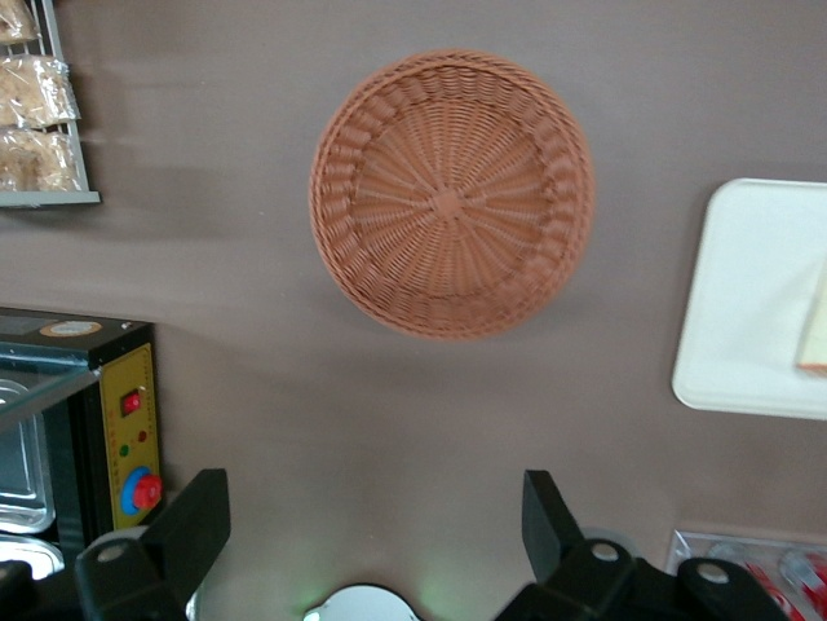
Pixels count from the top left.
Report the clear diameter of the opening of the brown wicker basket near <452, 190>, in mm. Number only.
276
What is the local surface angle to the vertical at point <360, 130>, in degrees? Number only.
32
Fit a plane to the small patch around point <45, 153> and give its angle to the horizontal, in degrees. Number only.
7
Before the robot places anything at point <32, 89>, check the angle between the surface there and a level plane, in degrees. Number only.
4
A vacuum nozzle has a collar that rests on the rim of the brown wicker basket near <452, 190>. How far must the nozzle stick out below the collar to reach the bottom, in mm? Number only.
48
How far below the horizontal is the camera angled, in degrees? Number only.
75
